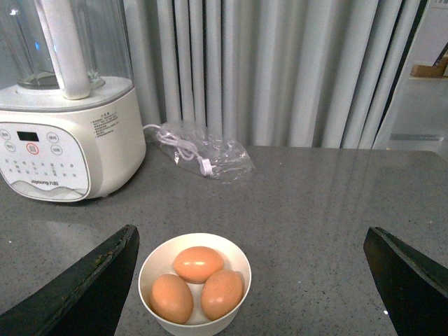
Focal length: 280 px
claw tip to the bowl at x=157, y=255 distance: 24.9 centimeters.
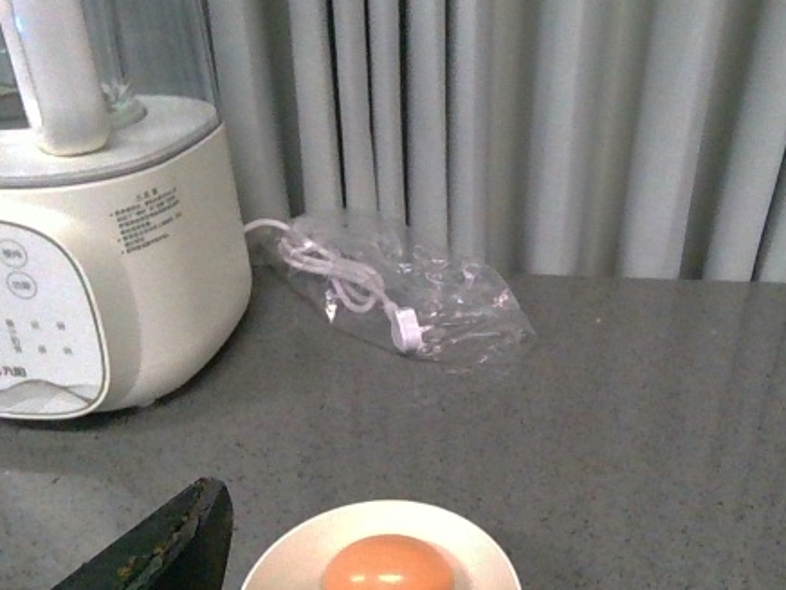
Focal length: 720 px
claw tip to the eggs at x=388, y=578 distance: 23.4 centimeters.
